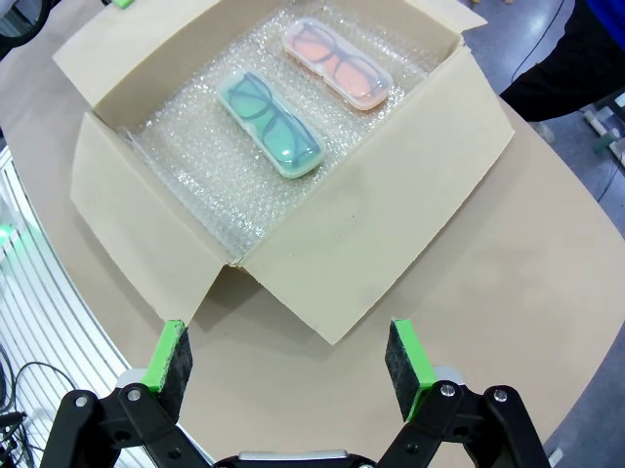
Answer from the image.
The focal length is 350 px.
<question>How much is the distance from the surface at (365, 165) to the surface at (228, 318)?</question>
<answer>221 mm</answer>
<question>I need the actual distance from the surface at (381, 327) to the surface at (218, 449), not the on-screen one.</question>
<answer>240 mm</answer>
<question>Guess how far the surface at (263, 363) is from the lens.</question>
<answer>372 mm</answer>
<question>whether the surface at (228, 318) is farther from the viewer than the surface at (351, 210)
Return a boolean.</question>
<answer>true</answer>
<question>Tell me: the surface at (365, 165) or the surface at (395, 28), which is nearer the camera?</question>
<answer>the surface at (365, 165)</answer>
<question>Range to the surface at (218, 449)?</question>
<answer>354 mm</answer>
